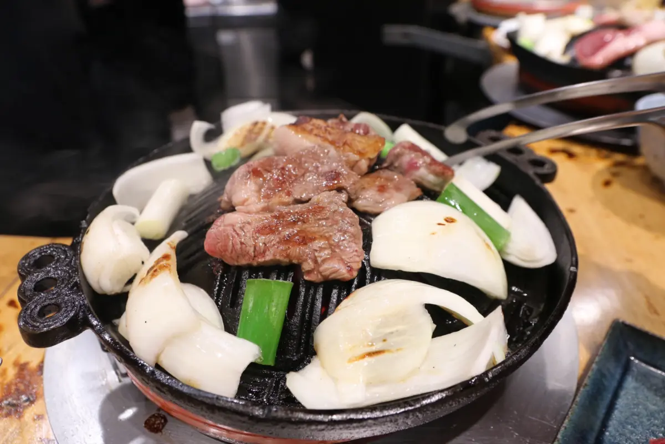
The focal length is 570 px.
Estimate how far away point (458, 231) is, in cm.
29.4
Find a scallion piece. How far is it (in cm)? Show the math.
Position in the image: (264, 316)
Edges: (260, 363), (267, 279)
Apparent span = √((267 - 260)² + (363 - 279)²) = 84 px
True span ≈ 4.0 cm
Distance = focal length × true span / apparent span = 570 × 4.0 / 84 = 27.1 cm
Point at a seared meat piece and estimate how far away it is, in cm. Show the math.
Position in the image: (293, 237)
Edges: (205, 237), (361, 239)
Apparent span = √((361 - 205)² + (239 - 237)²) = 156 px
True span ≈ 7.8 cm
Distance = focal length × true span / apparent span = 570 × 7.8 / 156 = 28.5 cm
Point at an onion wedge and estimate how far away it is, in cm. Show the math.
Position in the image: (424, 374)
Edges: (286, 382), (506, 340)
Apparent span = √((506 - 286)² + (382 - 340)²) = 224 px
True span ≈ 9.8 cm
Distance = focal length × true span / apparent span = 570 × 9.8 / 224 = 24.9 cm
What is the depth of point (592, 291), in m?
0.395
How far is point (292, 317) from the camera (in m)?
0.284
